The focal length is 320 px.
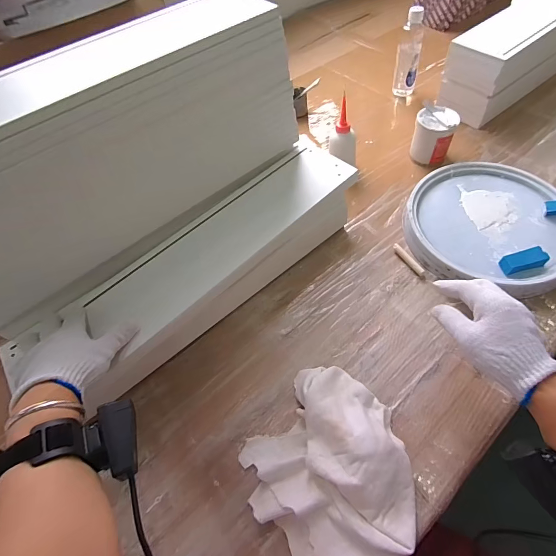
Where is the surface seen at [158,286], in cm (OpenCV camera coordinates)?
(-18.2, 1.3, 52.3)

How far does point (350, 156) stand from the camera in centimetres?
66.9

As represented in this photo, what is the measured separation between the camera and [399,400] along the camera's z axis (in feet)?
1.49

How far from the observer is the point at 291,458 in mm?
430

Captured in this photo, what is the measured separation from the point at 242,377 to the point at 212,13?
0.54m

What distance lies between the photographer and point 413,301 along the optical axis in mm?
533

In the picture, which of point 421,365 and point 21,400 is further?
point 421,365

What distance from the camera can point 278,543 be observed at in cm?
39.4

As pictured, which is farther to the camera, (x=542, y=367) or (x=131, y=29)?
(x=131, y=29)

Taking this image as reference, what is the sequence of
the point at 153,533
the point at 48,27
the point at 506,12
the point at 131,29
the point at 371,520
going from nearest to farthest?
the point at 371,520 < the point at 153,533 < the point at 131,29 < the point at 48,27 < the point at 506,12

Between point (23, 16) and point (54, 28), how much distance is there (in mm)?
47

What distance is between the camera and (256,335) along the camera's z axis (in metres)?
0.54

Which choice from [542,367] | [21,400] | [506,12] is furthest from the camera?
[506,12]

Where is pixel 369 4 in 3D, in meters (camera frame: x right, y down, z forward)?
(0.355, -1.050, 1.207)

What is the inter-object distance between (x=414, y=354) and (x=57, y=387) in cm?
44.8

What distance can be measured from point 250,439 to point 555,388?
1.191 feet

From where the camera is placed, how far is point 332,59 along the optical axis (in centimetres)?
105.6

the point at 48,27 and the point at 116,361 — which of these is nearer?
the point at 116,361

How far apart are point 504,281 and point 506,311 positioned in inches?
9.44

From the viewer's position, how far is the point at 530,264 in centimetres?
50.0

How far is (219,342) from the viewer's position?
540 mm

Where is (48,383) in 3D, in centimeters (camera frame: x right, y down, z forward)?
(-22.0, 10.2, 33.6)

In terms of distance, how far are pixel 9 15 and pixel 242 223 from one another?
509 millimetres
